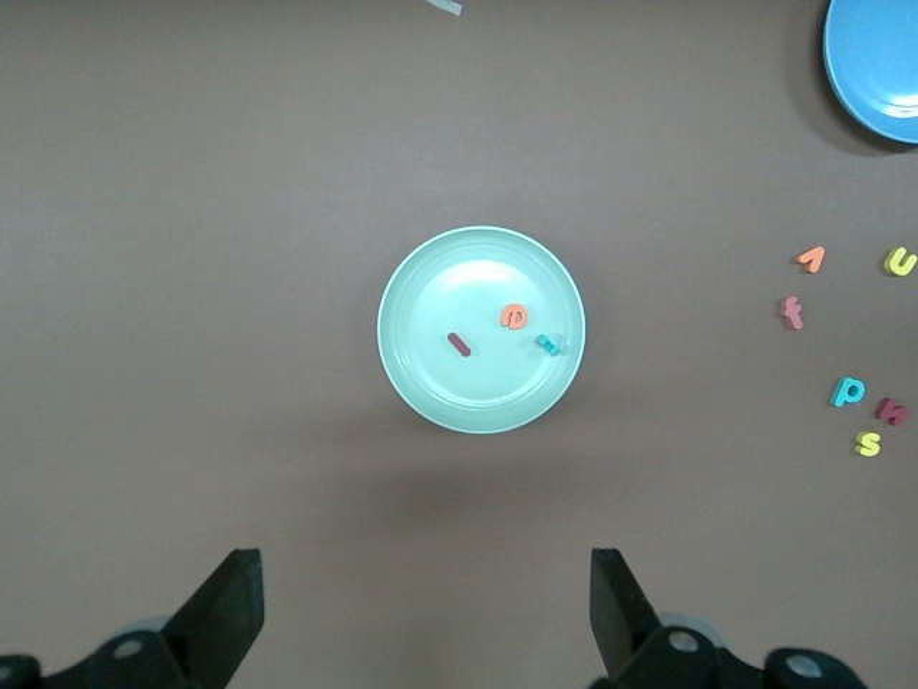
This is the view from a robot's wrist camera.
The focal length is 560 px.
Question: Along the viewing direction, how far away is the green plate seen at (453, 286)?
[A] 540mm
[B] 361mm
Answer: [A] 540mm

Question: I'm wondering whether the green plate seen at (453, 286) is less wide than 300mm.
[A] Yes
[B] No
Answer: [A] Yes

